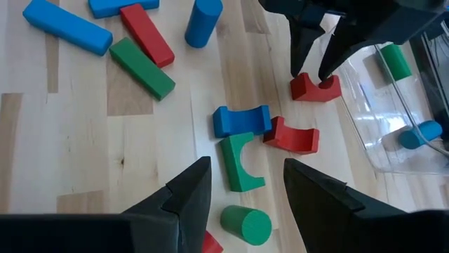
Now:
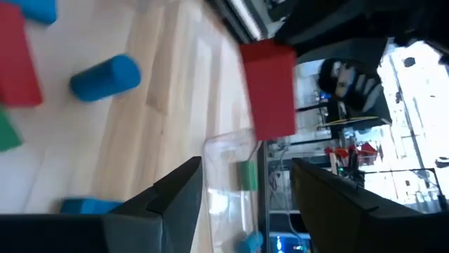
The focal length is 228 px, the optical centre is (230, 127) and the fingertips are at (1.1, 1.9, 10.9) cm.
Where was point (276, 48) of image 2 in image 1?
out of view
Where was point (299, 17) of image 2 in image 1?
out of view
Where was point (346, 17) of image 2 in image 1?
out of view
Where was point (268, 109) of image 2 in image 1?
out of view
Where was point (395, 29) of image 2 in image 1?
out of view
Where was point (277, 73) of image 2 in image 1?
out of view
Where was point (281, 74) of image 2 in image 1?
out of view
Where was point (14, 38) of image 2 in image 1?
[144, 24]
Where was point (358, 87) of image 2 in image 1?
out of view
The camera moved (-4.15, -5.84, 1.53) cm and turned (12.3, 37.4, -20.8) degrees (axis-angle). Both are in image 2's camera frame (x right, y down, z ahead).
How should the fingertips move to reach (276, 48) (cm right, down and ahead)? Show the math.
In image 1: out of view, so can't triangulate
Estimated depth ≈ 13.2 cm
Right of the camera = (x − centre x) × depth ÷ focal length = (276 − 230) × 13.2 ÷ 228 = 2.7 cm
Down from the camera = (y − centre y) × depth ÷ focal length = (48 − 127) × 13.2 ÷ 228 = -4.6 cm
From the fingertips = (right, down, depth) − fingertips = (2.7, -4.6, 13.2) − (1.1, 1.9, 10.9) = (1.6, -6.5, 2.3) cm
Between the fingers? no
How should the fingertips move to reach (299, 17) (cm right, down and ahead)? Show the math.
In image 1: out of view, so can't triangulate
Estimated depth ≈ 14.0 cm
Right of the camera = (x − centre x) × depth ÷ focal length = (299 − 230) × 14.0 ÷ 228 = 4.2 cm
Down from the camera = (y − centre y) × depth ÷ focal length = (17 − 127) × 14.0 ÷ 228 = -6.8 cm
From the fingertips = (right, down, depth) − fingertips = (4.2, -6.8, 14.0) − (1.1, 1.9, 10.9) = (3.1, -8.7, 3.1) cm
Between the fingers? no
